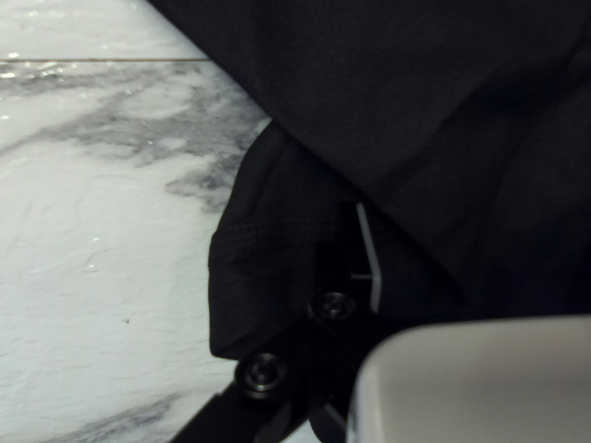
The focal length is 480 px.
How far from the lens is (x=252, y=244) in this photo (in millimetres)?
149

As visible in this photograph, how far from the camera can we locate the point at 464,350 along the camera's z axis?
73 millimetres

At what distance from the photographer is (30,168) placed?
14.4 cm

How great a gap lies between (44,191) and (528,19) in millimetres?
159

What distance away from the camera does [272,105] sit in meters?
0.14

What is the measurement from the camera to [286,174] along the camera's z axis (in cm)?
15.2

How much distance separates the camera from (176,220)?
0.16 metres

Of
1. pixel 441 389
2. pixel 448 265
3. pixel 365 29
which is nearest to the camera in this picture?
pixel 441 389

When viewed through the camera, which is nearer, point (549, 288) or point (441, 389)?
point (441, 389)

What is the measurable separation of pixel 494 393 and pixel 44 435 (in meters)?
0.17

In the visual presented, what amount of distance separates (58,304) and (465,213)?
0.14 m

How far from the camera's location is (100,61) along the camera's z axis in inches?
5.45

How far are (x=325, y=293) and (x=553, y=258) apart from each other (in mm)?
108

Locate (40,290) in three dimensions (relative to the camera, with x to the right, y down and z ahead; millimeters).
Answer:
(-84, 23, 157)

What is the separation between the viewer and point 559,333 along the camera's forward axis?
7.6cm

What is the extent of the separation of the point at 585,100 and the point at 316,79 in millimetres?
95

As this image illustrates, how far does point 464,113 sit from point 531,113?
0.094 feet

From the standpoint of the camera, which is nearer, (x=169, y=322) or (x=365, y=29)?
(x=365, y=29)

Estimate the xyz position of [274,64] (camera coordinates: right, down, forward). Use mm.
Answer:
(-6, -47, 142)

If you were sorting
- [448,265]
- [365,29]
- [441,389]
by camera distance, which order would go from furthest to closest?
[448,265], [365,29], [441,389]

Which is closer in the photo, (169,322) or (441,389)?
(441,389)

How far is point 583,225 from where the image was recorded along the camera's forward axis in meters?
0.17

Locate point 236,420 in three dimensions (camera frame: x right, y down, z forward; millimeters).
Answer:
(-11, 36, 88)
